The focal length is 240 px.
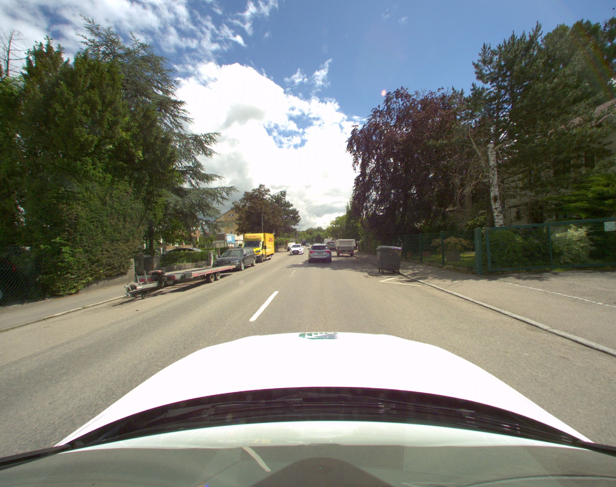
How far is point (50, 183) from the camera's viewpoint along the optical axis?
8.66m

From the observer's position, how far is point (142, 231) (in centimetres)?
1169

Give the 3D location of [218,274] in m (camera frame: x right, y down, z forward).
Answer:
(-4.21, 1.45, 11.43)

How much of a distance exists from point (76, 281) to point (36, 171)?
392 cm

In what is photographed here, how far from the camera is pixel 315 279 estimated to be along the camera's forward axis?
388 inches

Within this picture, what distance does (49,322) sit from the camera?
227 inches

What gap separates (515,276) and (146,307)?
11.3 meters

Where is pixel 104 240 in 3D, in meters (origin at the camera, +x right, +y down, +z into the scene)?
(-8.00, -0.12, 9.69)

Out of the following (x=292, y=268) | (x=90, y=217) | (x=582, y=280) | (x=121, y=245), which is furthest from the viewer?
(x=292, y=268)

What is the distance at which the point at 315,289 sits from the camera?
790 cm

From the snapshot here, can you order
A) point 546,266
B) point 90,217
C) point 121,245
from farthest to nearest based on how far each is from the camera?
point 121,245 → point 90,217 → point 546,266

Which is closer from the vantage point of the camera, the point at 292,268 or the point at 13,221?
the point at 13,221

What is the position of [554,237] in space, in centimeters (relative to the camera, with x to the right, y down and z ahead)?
(929, -22, 869)

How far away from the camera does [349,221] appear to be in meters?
42.8

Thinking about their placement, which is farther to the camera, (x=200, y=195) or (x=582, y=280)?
(x=200, y=195)

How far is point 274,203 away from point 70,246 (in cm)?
4139

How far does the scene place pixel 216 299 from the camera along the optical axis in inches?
273

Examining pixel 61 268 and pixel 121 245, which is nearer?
pixel 61 268

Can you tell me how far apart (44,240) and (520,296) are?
558 inches

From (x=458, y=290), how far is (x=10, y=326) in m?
11.1

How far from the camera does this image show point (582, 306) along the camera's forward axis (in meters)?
4.72

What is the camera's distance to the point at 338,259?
20.8 meters

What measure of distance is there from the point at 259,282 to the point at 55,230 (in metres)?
7.03
